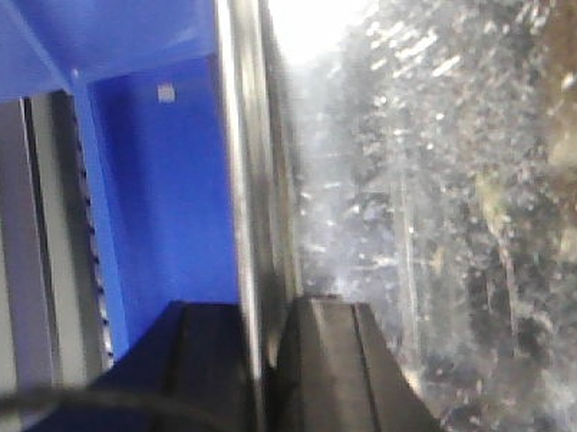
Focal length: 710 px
depth to pixel (336, 292) = 13.6 centimetres
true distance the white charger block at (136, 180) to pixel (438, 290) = not in frame
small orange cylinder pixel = not visible
lens-to-pixel (48, 424) distance = 7.5 centimetres
silver tray (x, y) = (485, 216)
